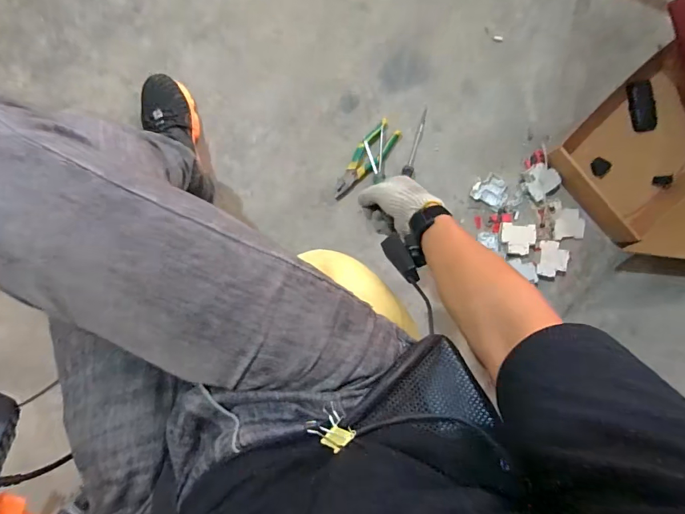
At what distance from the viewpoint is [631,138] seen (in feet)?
3.141

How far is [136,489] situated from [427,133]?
0.805 m

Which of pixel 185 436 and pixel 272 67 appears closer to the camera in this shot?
pixel 185 436

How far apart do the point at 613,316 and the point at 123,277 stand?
0.850m

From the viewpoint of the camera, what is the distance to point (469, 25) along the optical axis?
88.9 centimetres

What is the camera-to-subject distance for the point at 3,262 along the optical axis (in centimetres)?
27.3

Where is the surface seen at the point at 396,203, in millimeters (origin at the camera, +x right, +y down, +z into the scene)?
(76, -74, 560)

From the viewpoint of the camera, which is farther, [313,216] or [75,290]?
[313,216]

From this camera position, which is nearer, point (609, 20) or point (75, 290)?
point (75, 290)

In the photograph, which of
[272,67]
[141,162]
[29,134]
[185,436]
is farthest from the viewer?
[272,67]

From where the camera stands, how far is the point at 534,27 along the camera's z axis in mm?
900

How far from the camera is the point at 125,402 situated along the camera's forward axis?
35.2cm

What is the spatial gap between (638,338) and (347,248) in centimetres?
57.2

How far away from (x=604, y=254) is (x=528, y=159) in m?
0.275

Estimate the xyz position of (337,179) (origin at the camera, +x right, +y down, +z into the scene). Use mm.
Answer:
(-10, -169, 882)

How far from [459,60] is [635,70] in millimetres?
412

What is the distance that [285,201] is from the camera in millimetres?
896

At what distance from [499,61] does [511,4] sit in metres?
0.130

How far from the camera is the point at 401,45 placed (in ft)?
2.865

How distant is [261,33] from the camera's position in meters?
0.838

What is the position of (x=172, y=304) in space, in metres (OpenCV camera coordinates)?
(-0.118, 0.033, 0.291)

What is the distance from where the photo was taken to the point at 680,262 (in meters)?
0.763

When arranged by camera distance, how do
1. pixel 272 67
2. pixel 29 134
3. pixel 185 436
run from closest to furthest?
pixel 29 134 → pixel 185 436 → pixel 272 67
